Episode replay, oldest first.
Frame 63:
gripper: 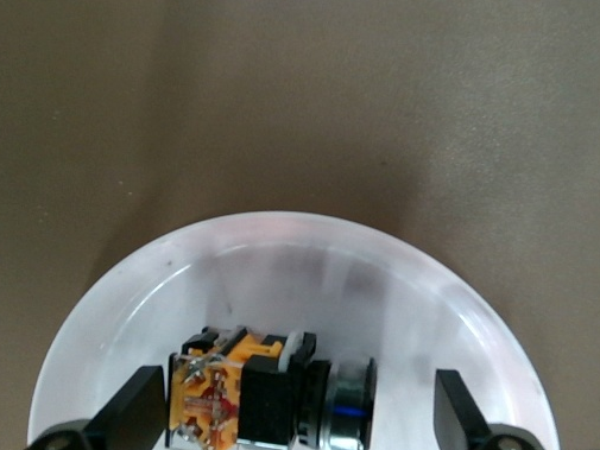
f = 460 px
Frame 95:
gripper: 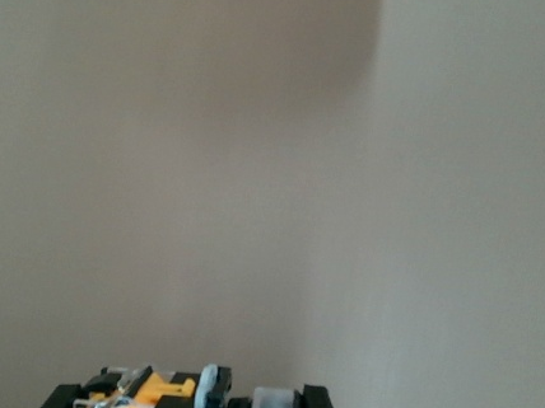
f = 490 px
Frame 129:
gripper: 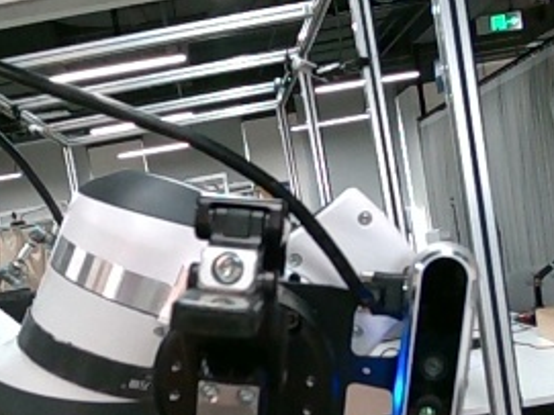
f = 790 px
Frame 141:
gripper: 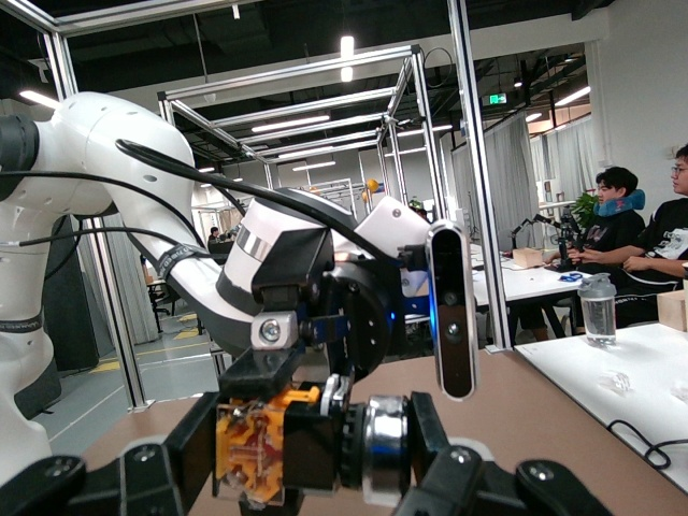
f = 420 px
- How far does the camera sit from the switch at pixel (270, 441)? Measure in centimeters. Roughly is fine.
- approximately 13 cm
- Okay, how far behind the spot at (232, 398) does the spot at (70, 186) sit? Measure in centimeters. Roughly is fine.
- approximately 36 cm
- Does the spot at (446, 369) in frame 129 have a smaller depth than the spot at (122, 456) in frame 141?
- no
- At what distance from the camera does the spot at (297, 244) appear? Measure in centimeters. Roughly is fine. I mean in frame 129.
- approximately 32 cm
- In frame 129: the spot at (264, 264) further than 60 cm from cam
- no
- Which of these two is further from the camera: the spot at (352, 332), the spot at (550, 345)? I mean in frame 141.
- the spot at (550, 345)
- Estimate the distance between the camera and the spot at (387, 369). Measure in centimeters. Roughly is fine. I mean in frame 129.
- approximately 29 cm
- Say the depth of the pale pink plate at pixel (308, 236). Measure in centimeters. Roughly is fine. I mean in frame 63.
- approximately 16 cm
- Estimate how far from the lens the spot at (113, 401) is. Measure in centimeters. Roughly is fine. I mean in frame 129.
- approximately 37 cm
